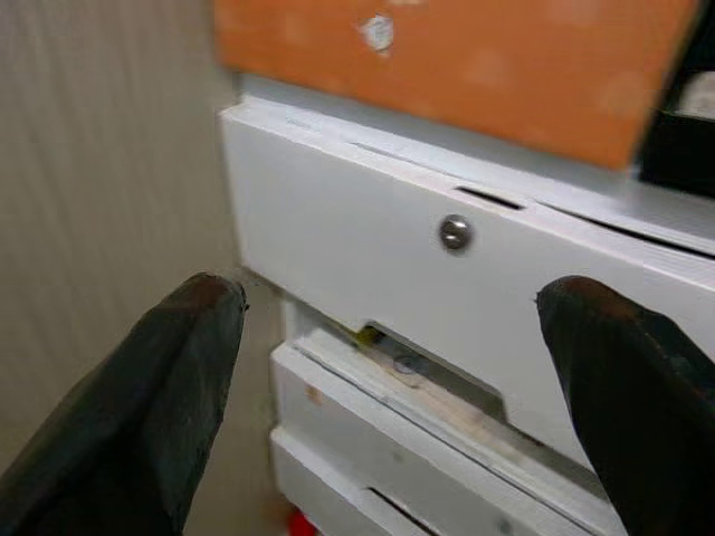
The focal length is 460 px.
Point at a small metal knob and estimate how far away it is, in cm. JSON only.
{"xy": [454, 232], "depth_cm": 24.5}
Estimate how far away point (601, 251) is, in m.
0.20
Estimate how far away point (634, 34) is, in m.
0.17
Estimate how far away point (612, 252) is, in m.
0.20
